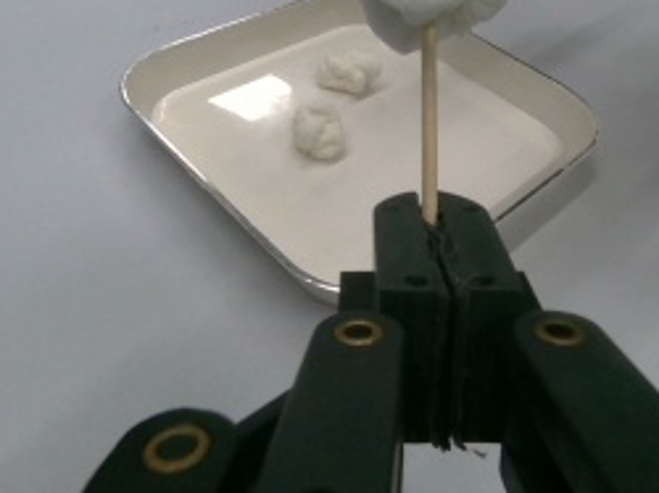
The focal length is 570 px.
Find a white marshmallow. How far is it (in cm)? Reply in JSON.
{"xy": [349, 69], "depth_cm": 24.5}
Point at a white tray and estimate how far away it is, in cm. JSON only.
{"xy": [520, 127], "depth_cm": 25.0}
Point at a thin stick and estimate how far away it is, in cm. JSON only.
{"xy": [430, 32], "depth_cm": 11.8}
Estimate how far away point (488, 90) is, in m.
0.266
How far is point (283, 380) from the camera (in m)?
0.161
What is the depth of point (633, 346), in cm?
18.0
